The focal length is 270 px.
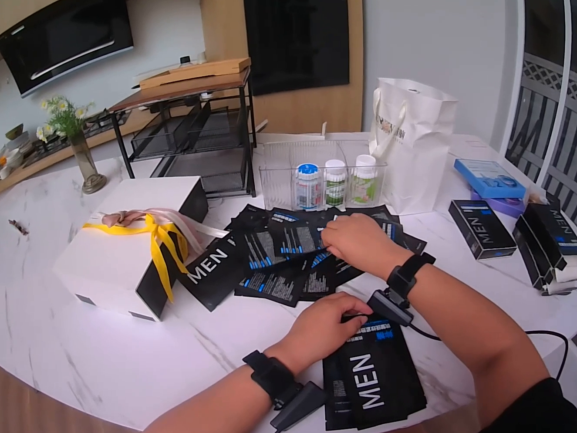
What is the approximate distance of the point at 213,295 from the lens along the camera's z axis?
403 mm

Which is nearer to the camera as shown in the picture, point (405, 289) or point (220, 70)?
point (405, 289)

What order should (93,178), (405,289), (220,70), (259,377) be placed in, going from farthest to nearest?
(93,178)
(220,70)
(405,289)
(259,377)

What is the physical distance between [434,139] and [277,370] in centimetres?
46.4

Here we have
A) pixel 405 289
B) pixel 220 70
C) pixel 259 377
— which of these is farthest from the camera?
pixel 220 70

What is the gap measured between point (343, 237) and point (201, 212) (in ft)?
1.046

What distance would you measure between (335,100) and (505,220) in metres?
1.261

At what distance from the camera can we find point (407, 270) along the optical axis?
12.11 inches

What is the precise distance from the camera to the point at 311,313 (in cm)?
32.3

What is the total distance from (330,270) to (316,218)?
12.9 cm

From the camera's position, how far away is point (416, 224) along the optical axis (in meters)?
0.515

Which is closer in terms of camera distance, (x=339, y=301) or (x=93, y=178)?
(x=339, y=301)

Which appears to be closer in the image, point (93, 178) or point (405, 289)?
point (405, 289)

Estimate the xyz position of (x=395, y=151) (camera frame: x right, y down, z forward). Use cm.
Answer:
(21.5, -13.0, 49.6)

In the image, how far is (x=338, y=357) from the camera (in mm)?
309

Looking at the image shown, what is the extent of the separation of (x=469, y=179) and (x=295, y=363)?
63.4 cm

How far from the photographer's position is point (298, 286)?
409 mm

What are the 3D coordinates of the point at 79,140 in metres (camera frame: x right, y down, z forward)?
(-0.650, -0.233, 0.619)

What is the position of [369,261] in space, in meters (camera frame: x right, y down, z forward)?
(0.108, 0.061, 0.342)

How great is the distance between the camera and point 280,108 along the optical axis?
1.473 metres

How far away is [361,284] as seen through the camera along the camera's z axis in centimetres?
41.3

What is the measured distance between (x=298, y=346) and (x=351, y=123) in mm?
1352

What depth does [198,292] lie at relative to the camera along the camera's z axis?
40.6 centimetres
